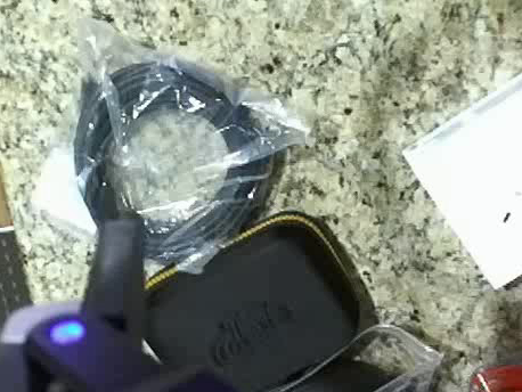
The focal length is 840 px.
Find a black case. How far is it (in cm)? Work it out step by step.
Pixel: (264, 310)
Endpoints: (221, 252), (294, 379)
Span in pixels = √((294 - 221)² + (379 - 252)²) = 146 px
Real span ≈ 9.9 cm
Depth = focal length × real span / span in pixels = 840 × 9.9 / 146 = 57.0 cm
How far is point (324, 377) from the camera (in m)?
0.545
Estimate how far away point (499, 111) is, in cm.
53.1
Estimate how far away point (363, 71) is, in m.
0.549
